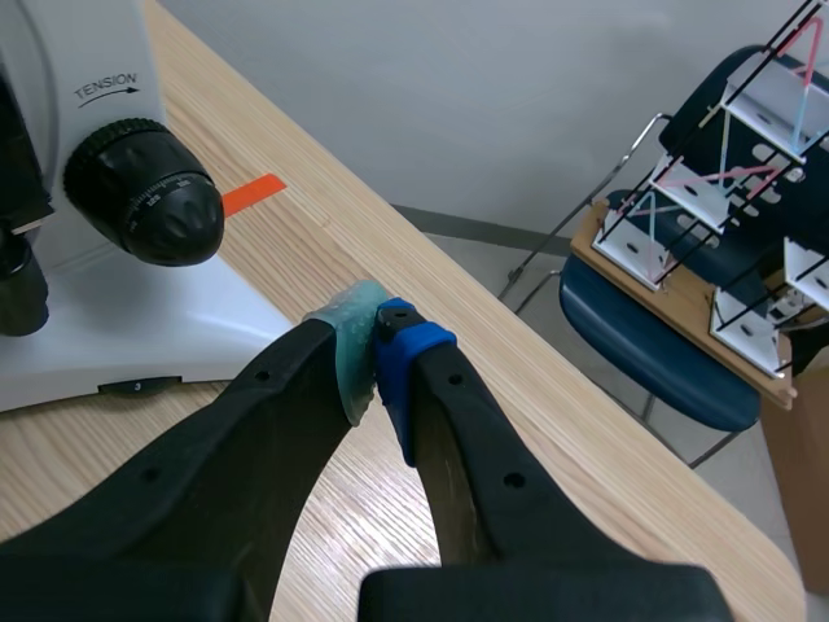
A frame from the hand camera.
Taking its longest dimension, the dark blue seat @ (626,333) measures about forty-two centimetres.
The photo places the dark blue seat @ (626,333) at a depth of ninety-three centimetres.
